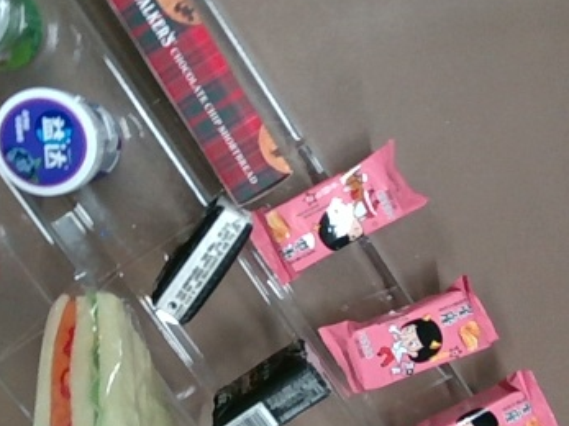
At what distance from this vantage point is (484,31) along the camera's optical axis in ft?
1.672

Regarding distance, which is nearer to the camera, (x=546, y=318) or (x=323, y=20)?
(x=323, y=20)

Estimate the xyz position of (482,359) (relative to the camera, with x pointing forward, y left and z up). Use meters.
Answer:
(0.536, -0.169, -0.126)

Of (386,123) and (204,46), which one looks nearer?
(204,46)

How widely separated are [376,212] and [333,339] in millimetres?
102

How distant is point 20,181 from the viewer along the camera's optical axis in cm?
32.4

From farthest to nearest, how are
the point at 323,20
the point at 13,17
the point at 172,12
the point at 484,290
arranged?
the point at 484,290 → the point at 323,20 → the point at 172,12 → the point at 13,17

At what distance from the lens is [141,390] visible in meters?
0.320

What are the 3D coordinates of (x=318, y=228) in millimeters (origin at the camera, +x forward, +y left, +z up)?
(443, -24, -11)

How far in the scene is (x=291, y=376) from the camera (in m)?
0.375

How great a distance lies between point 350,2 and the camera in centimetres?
49.8

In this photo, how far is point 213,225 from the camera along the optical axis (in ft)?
1.180

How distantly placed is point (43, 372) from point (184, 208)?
0.614ft

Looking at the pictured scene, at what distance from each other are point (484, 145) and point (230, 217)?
25.6cm

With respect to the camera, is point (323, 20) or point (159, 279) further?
point (323, 20)

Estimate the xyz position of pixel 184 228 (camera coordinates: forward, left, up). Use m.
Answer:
(0.479, 0.076, -0.012)

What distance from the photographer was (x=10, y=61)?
14.80 inches

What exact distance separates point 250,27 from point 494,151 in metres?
0.218

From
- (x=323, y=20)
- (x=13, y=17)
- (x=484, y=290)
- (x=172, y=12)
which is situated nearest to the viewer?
(x=13, y=17)

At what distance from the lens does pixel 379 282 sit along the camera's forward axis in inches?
20.49

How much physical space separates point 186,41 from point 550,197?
32.6cm

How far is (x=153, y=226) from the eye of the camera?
478 millimetres

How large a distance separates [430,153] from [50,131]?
0.305 m
